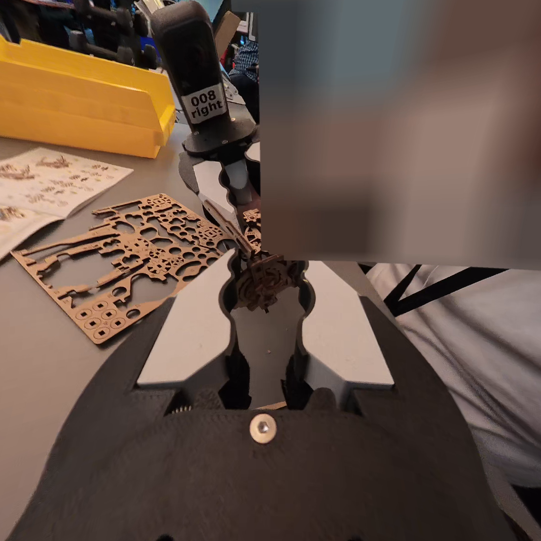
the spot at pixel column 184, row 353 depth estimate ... 7.1 cm
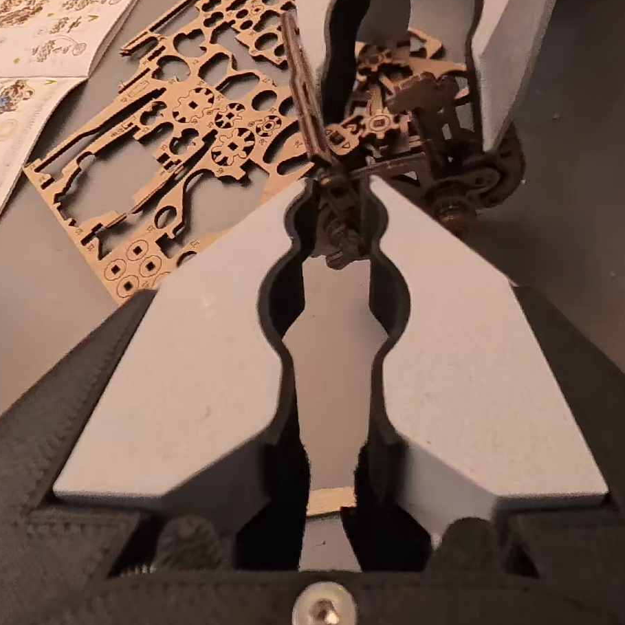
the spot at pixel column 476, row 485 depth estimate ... 6.8 cm
